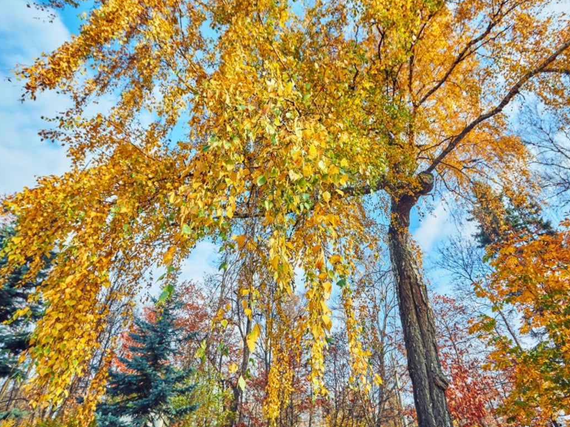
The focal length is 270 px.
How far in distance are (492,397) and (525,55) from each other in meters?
10.8

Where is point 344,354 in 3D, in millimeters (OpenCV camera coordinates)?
(2217, 5169, 9884)

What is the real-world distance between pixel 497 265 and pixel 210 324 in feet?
13.8

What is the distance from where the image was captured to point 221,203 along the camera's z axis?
4.75 ft

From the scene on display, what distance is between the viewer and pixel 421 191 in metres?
5.57

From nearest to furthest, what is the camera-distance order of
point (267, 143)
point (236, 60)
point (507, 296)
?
point (267, 143)
point (236, 60)
point (507, 296)

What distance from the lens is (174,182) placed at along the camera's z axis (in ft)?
12.3

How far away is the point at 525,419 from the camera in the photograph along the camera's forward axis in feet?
11.5

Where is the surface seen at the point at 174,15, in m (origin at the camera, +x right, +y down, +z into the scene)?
(-1.71, -3.10, 4.39)

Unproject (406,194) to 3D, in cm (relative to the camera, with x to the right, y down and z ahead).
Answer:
(250, -39, 548)

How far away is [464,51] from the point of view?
4.66 metres

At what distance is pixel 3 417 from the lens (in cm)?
662

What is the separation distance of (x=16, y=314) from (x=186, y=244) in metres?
1.83

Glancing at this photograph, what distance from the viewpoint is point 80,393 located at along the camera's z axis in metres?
15.4

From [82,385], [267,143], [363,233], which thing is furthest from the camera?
[82,385]

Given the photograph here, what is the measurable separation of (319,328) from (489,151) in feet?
23.8

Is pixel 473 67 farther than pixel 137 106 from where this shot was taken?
Yes

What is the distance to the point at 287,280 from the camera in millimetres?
1365

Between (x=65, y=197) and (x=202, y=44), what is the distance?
10.8ft

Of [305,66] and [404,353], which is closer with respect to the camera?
[305,66]

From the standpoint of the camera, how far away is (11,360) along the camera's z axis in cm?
700

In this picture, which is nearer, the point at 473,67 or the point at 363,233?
the point at 363,233

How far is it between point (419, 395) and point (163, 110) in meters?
5.47
